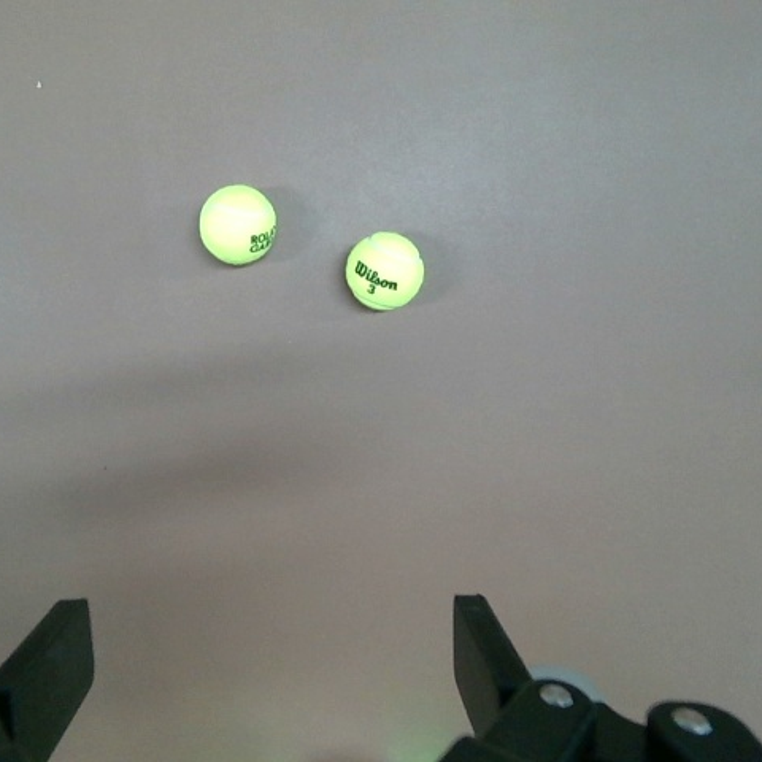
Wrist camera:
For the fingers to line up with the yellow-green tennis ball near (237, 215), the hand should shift 4.9 centimeters left.
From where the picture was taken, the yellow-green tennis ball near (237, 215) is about 51.3 centimeters away.
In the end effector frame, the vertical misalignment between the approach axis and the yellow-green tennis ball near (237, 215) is 15.9 centimeters up.
